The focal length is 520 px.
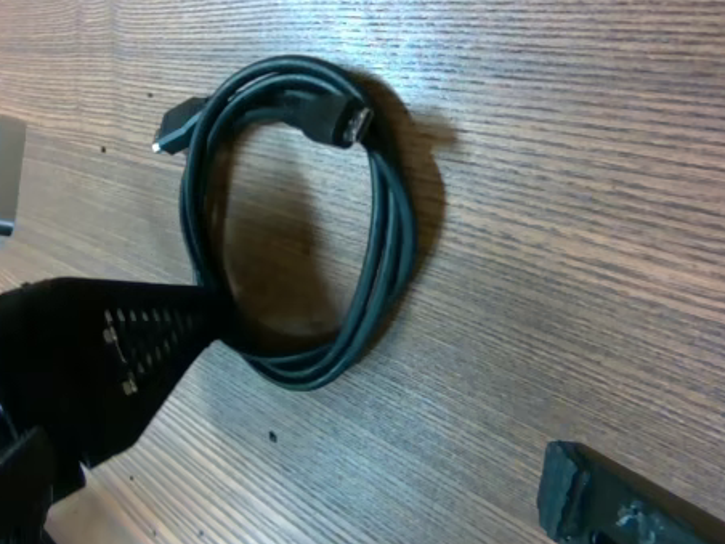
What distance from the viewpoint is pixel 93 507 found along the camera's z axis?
0.37 metres

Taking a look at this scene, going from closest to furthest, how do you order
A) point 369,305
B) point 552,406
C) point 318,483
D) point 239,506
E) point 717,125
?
point 717,125
point 552,406
point 369,305
point 318,483
point 239,506

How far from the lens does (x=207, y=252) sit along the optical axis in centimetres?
23.3

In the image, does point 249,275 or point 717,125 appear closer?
point 717,125

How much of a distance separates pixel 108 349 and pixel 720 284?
0.18m

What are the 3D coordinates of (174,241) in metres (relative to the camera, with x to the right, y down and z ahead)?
(-0.096, -0.016, 0.257)

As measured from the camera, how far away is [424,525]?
198 millimetres

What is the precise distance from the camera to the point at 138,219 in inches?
10.72

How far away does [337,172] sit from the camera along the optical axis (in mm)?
195

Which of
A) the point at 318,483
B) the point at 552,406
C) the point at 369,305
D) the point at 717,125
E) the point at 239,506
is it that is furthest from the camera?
the point at 239,506

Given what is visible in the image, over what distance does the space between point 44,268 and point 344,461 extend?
0.887 ft

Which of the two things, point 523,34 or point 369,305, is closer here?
point 523,34

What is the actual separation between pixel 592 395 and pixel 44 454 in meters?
0.14

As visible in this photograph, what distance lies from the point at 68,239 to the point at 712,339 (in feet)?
1.10

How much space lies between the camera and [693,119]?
0.13 meters

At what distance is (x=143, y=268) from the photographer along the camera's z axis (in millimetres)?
277

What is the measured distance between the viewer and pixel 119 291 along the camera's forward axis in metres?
0.18

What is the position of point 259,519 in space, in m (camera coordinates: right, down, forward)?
(-0.052, 0.124, 0.254)

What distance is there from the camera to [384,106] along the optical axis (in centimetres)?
18.0

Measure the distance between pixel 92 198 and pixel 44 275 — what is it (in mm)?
99

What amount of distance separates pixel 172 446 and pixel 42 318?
0.511ft

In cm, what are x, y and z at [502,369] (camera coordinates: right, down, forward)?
(4.4, 3.1, 17.2)
